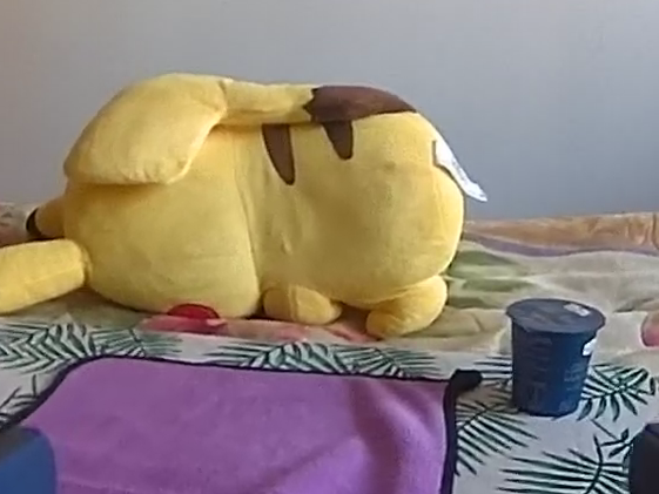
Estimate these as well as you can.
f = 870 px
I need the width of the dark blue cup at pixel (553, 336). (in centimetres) About 5.2 centimetres, judging by the image.
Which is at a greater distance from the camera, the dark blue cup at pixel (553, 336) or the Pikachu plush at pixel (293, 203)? The Pikachu plush is farther.
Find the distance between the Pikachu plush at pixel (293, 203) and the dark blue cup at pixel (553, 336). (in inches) ~11.7 inches
